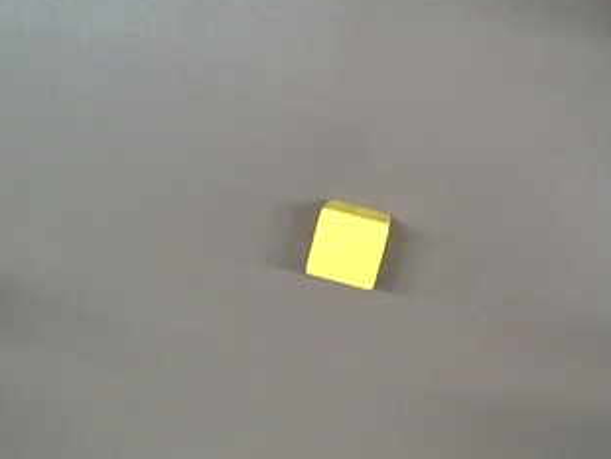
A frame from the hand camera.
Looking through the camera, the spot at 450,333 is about 589 millimeters away.
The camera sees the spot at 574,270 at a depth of 568 millimeters.
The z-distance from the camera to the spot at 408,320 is 592 millimeters.
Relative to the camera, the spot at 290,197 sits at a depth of 588 millimeters.
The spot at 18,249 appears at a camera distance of 625 millimeters.
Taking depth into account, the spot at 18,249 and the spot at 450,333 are 346 millimeters apart.
